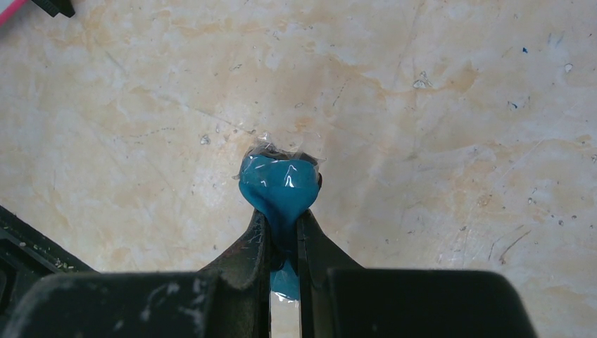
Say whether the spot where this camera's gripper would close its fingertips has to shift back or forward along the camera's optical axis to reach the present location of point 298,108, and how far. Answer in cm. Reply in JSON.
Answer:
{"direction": "forward", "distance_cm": 8.2}

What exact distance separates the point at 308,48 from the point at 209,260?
0.19 metres

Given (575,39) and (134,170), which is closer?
(575,39)

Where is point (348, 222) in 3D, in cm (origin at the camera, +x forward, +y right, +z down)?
(22.3, 3.7, 3.8)

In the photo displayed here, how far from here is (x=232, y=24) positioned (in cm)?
24.3

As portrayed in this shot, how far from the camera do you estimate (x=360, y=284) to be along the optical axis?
33 millimetres

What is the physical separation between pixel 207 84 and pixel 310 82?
0.290 feet

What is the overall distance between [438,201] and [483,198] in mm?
28

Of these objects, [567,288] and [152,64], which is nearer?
[567,288]

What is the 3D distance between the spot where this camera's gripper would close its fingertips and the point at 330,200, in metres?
0.08

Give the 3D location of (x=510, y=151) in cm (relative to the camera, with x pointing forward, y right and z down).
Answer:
(19.3, 13.5, -1.2)

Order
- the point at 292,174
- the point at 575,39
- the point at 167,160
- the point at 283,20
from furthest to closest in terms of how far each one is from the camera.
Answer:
the point at 167,160 > the point at 283,20 > the point at 575,39 > the point at 292,174

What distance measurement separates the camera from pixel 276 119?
0.24 metres

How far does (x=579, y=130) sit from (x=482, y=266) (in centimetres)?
10.2

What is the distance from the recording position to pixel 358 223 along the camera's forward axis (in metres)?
0.22

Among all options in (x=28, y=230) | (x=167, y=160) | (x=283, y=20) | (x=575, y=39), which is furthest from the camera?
(x=28, y=230)

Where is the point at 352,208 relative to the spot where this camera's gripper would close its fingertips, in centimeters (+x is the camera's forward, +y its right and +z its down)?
(7.3, 4.3, 0.6)

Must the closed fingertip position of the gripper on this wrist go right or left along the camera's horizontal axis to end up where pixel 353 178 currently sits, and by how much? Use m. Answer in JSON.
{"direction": "right", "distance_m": 0.043}

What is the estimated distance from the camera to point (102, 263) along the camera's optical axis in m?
0.29

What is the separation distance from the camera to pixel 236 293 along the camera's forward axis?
1.69 inches

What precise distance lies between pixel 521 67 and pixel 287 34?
159 mm

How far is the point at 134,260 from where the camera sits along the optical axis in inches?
11.05

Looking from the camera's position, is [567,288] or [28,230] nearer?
[567,288]

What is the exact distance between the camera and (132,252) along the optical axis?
0.28 meters

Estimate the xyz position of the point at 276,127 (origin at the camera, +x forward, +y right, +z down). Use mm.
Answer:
(236, -17, -34)

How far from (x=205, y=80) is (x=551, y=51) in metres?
0.24

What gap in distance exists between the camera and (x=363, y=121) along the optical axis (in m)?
0.22
